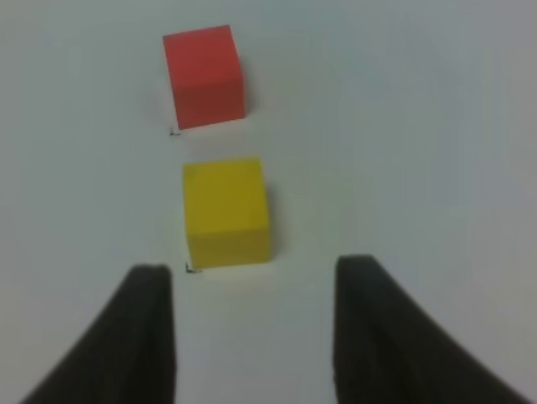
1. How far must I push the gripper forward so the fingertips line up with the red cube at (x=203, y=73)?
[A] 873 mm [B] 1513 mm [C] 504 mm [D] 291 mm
D
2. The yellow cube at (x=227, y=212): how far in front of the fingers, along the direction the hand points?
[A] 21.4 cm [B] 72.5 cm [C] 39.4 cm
A
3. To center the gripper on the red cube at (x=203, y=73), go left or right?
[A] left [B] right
A
